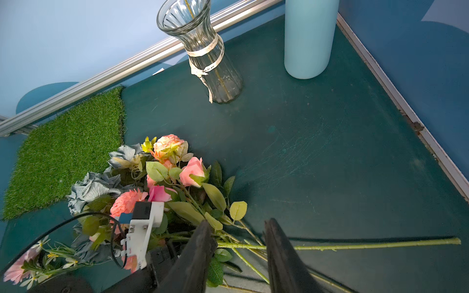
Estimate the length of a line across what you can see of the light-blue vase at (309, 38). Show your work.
Actual span ≈ 9.0 cm
Endpoints: (285, 38), (332, 39)
Span in pixels = √((332 − 285)² + (39 − 38)²) = 47 px
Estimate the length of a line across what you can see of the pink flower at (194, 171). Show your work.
Actual span ≈ 4.7 cm
Endpoints: (182, 170), (204, 172)
Span in pixels = √((204 − 182)² + (172 − 170)²) = 22 px
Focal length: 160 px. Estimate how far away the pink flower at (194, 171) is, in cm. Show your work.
Depth = focal length × actual span / span in pixels = 160 × 4.7 / 22 = 34.2 cm
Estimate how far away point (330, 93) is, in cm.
36.9
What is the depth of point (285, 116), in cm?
38.3
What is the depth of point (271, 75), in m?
0.432
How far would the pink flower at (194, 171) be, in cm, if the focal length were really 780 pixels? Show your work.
Depth = focal length × actual span / span in pixels = 780 × 4.7 / 22 = 166.6 cm
